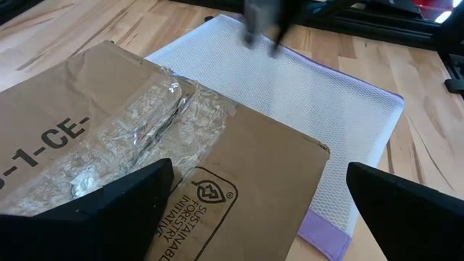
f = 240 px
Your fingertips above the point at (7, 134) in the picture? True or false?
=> false
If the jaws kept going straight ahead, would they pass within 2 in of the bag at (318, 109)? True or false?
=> false
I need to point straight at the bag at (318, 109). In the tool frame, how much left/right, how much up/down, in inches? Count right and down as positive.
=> 4.1, 0.9
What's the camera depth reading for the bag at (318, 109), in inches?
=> 12.6
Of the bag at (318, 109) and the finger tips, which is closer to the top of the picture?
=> the bag at (318, 109)
